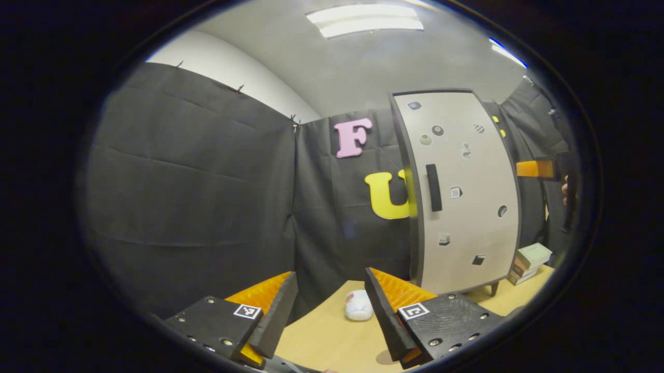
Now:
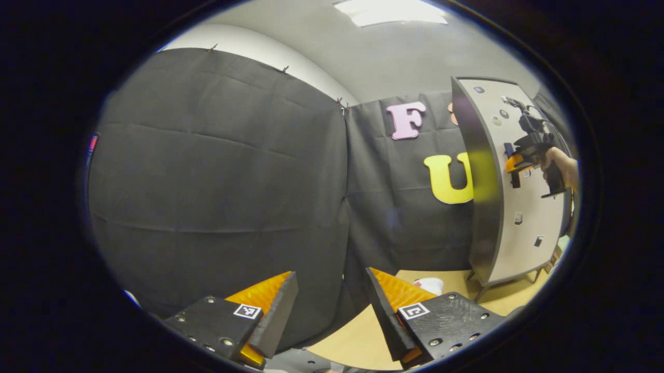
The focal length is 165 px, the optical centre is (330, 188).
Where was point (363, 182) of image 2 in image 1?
[308, 199]
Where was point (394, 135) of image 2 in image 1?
[338, 154]
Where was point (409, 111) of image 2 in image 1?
[355, 128]
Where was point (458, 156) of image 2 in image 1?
[399, 173]
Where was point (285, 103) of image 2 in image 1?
[235, 125]
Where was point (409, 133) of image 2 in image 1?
[352, 151]
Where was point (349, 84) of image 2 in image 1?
[310, 98]
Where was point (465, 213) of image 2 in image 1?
[404, 228]
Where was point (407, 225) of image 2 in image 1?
[349, 239]
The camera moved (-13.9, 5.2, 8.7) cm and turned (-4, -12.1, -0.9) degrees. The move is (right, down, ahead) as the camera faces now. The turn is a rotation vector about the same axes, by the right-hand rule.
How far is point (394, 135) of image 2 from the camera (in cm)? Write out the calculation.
In image 1: (338, 154)
Lens distortion: too large to triangulate
Depth by eye: about 107.4 cm
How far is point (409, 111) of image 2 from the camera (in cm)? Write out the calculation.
In image 1: (355, 128)
Lens distortion: too large to triangulate
Depth by eye: about 103.0 cm
